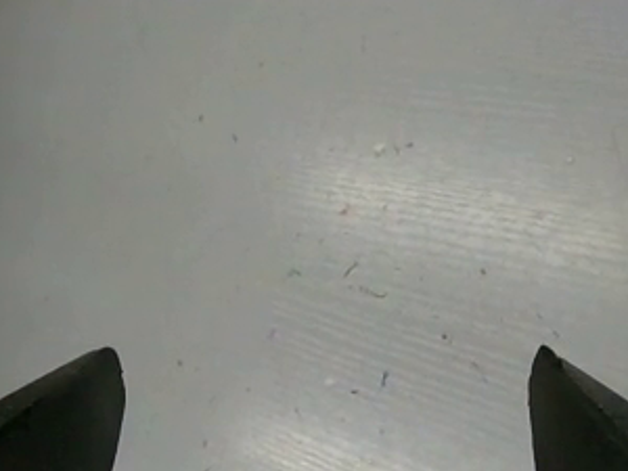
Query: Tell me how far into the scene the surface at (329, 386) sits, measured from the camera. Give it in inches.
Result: 14.5 inches
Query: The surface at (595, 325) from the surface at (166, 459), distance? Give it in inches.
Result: 8.8 inches
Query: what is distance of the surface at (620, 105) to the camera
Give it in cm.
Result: 31.7 centimetres
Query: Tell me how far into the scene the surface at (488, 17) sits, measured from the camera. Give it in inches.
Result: 13.9 inches
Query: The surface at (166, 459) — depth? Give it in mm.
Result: 412 millimetres
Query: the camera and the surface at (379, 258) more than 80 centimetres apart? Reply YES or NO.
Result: NO
